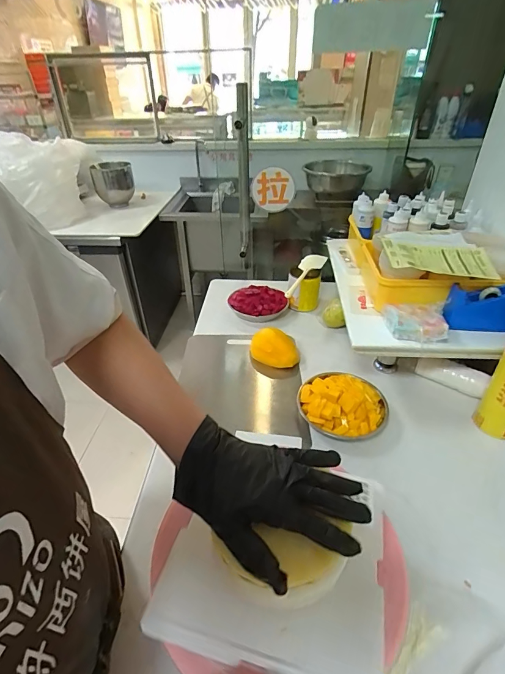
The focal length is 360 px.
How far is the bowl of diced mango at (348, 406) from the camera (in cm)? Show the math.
Endpoints: (298, 405), (387, 405)
Actual span: about 19.2 cm
Span in pixels = 387 - 298 = 89 px
Distance from the camera = focal length * actual span / span in pixels = 360 * 19.2 / 89 = 77.7 cm
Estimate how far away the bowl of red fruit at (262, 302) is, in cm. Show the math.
Endpoints: (227, 301), (289, 303)
Actual span: about 19.2 cm
Span in pixels = sqrt((289 - 227)^2 + (303 - 301)^2) = 62 px
Distance from the camera = focal length * actual span / span in pixels = 360 * 19.2 / 62 = 111.5 cm
